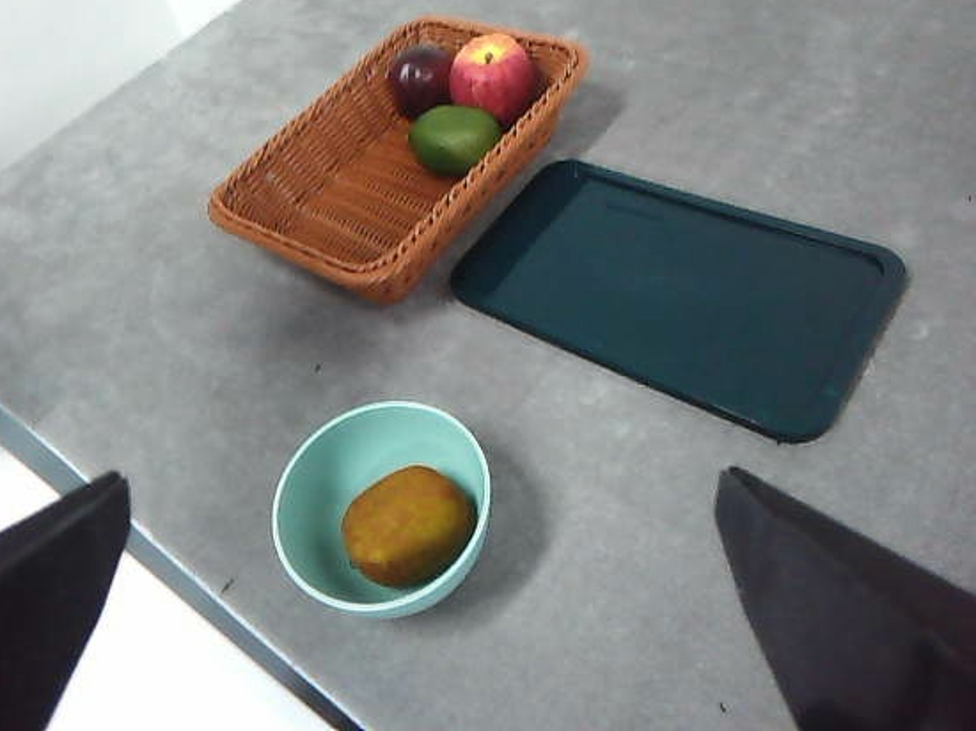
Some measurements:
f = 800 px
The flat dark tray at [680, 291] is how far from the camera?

I'd say 53.7 cm.

